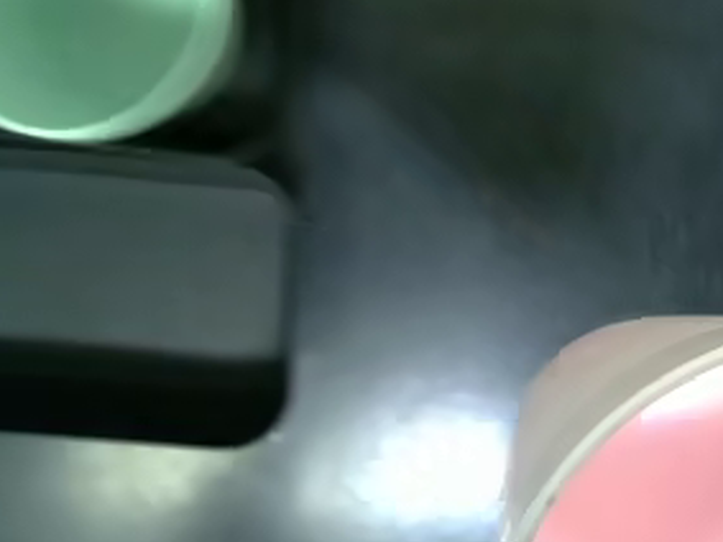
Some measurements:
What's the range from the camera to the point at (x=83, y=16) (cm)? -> about 27.1 cm
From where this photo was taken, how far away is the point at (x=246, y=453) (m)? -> about 0.309 m
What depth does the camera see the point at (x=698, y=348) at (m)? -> about 0.083 m
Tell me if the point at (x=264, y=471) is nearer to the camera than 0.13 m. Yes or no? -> no
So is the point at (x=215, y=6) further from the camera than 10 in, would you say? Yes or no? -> no
